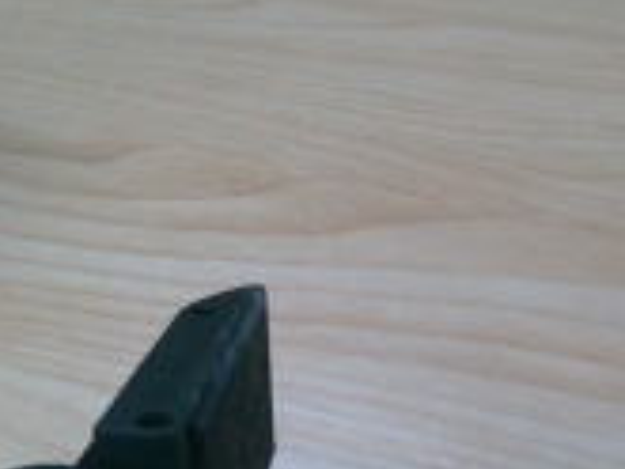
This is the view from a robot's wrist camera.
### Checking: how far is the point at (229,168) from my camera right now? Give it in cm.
About 25.0 centimeters.

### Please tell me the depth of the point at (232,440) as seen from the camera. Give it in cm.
About 8.4 centimeters.

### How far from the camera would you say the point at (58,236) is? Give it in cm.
About 23.5 centimeters.

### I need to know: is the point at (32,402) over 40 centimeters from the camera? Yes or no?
No.

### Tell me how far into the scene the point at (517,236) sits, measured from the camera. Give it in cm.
About 21.3 centimeters.

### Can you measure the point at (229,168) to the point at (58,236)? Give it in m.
About 0.051 meters.

